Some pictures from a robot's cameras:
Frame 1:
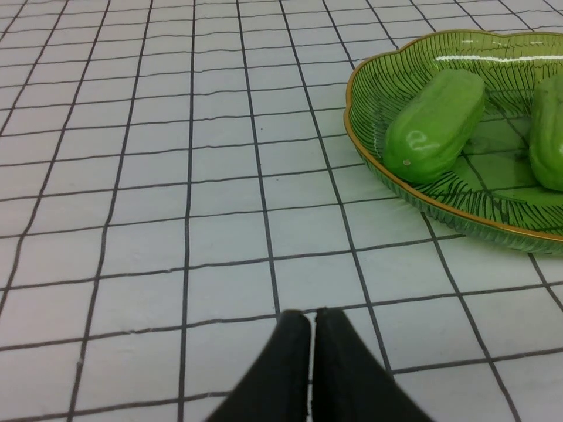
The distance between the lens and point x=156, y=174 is 356 mm.
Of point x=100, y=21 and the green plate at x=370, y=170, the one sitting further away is point x=100, y=21.
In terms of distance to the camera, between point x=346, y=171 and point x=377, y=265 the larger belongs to point x=346, y=171.
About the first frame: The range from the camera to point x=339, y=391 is 81 mm.
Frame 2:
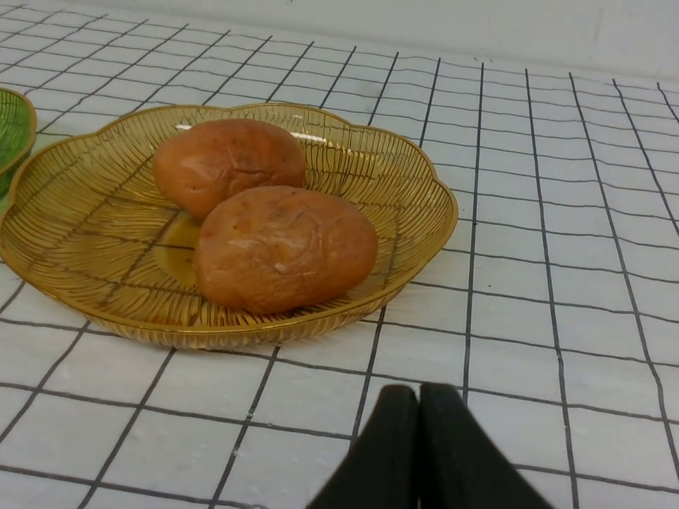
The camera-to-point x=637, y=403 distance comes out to 309 mm.
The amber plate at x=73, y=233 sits 403 mm from the camera.
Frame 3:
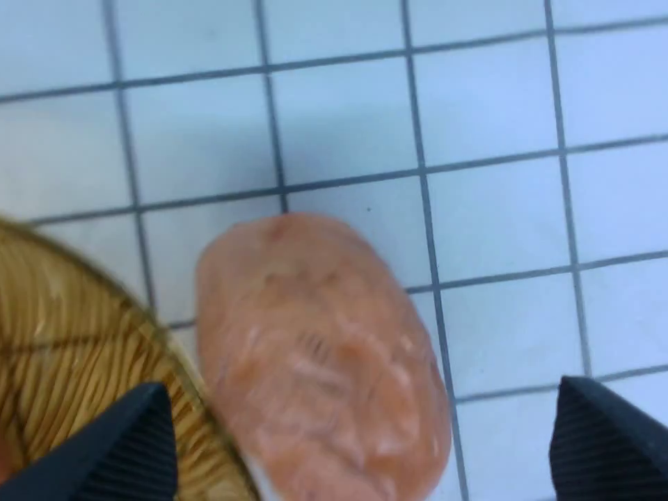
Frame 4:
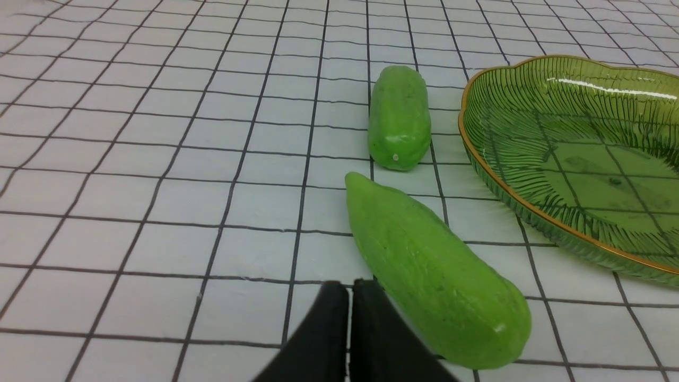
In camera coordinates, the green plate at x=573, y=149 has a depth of 376 mm.
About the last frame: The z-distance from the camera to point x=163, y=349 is 228 mm.
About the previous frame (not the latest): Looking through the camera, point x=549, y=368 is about 211 mm away.
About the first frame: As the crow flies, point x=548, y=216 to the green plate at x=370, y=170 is 108 mm.
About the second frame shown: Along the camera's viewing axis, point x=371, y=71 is 686 mm out.
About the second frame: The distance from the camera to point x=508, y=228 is 437 mm.
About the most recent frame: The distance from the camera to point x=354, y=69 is 453 mm.
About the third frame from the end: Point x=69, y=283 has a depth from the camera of 360 mm.
